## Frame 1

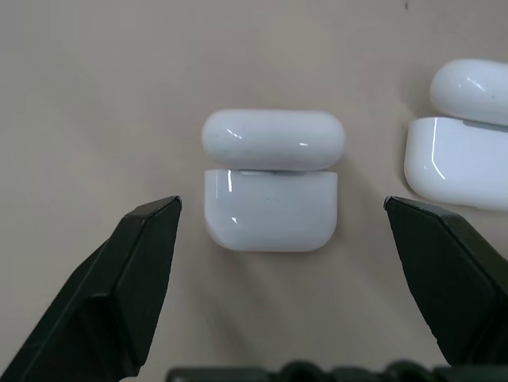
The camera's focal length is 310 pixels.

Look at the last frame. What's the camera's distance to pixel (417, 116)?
12.6 centimetres
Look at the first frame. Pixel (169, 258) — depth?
8.8 centimetres
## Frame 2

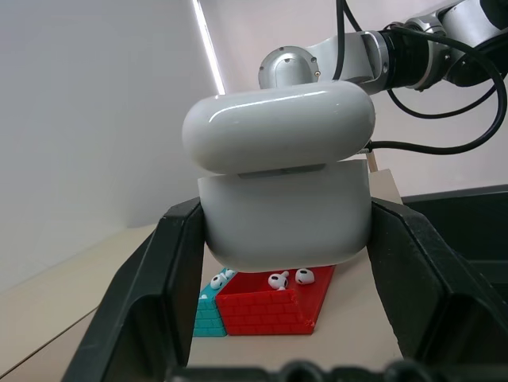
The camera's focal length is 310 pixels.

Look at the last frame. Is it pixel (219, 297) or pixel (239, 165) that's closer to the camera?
pixel (239, 165)
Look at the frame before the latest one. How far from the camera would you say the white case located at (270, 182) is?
10.7 centimetres
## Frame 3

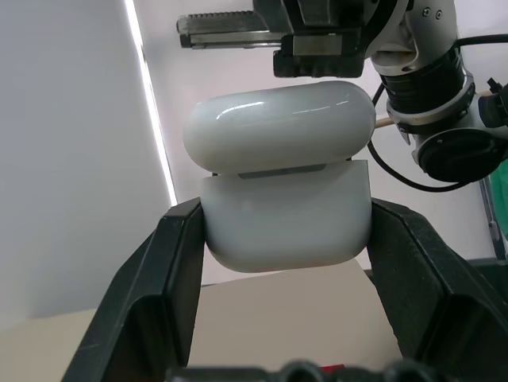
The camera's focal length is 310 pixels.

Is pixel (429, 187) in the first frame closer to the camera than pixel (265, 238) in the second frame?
no
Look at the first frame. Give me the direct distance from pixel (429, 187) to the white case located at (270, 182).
6.1 centimetres
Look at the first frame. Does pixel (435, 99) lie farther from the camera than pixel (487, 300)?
yes
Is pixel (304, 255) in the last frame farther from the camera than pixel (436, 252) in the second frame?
yes
